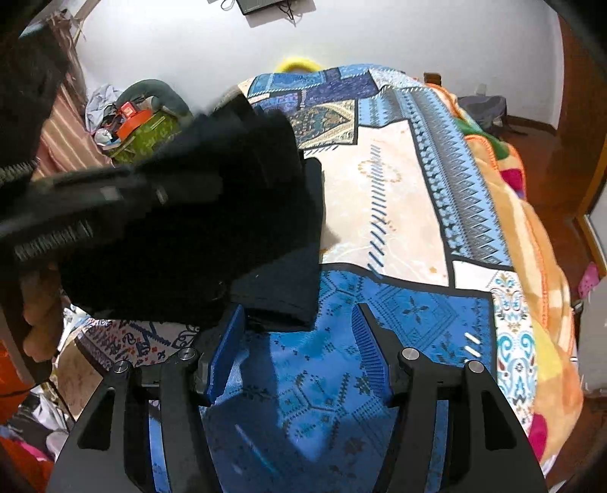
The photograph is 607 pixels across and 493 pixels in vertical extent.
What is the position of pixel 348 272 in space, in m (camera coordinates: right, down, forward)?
(0.035, 0.014, 0.159)

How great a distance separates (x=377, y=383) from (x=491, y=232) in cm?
21.7

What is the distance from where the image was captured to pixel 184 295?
12.9cm

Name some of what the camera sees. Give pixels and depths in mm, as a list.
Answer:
- pants [288, 288]: 139 mm
- green bag [148, 133]: 1198 mm

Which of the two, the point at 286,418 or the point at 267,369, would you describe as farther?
the point at 267,369

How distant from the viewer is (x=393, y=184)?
0.230 meters

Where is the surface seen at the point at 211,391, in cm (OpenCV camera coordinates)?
(-2.7, 4.3, 5.9)

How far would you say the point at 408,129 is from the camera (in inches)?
11.91

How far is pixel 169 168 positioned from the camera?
0.313ft

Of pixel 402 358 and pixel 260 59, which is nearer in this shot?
pixel 402 358

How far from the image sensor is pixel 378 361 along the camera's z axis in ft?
0.240

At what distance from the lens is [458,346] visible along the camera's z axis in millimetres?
123

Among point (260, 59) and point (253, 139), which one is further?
point (260, 59)

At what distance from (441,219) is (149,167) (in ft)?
0.791

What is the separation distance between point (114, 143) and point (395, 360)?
186.5cm

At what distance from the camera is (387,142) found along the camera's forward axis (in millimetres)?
302

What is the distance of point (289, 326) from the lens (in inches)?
5.29

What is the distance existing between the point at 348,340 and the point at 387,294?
0.047 metres
